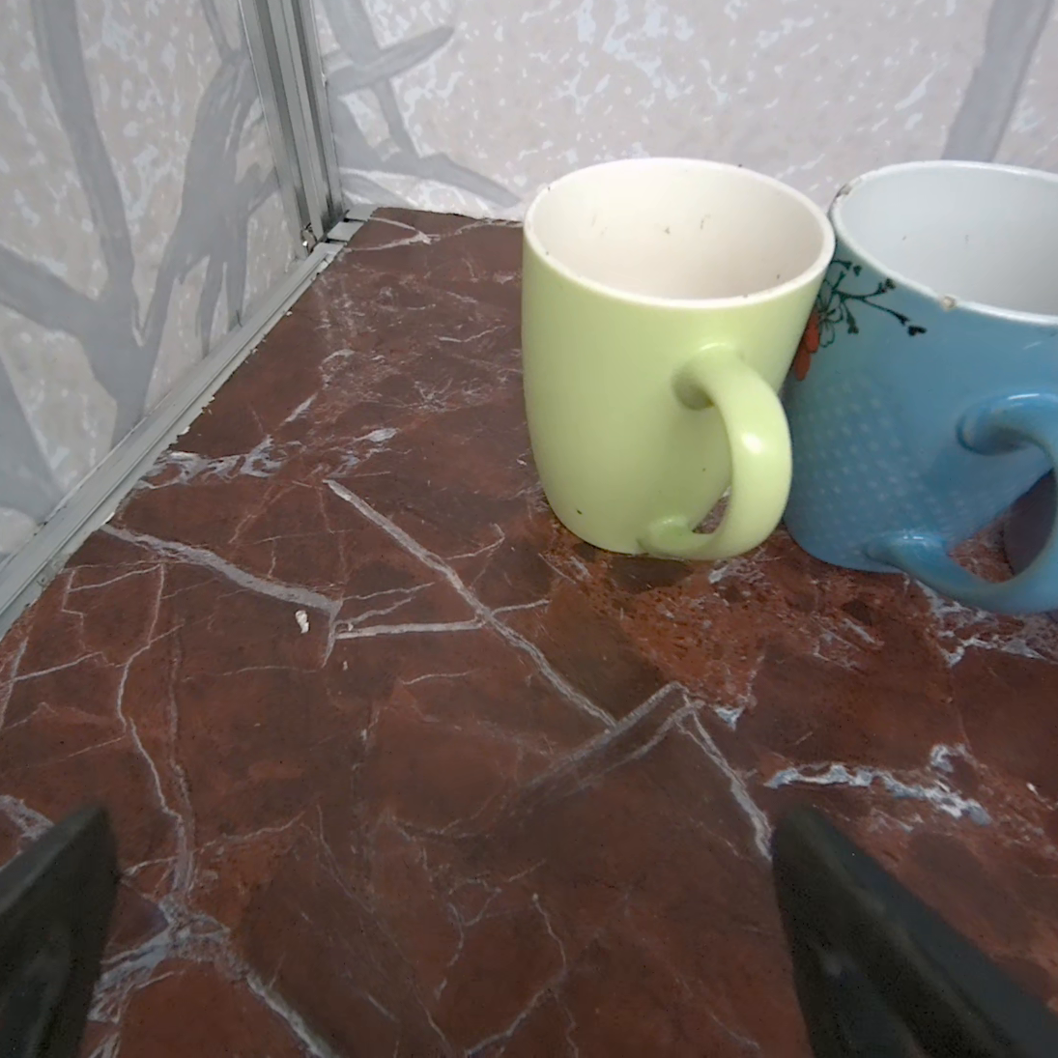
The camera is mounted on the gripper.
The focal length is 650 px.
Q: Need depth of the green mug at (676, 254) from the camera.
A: Around 0.220 m
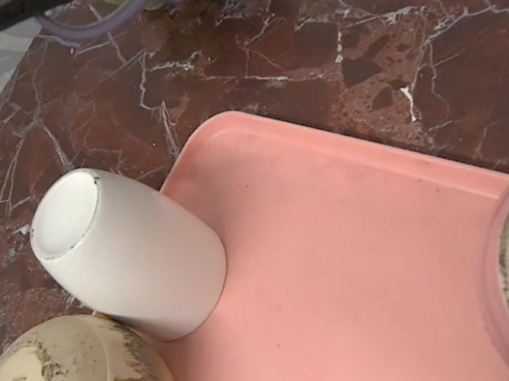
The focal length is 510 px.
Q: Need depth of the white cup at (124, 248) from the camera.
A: Around 0.277 m
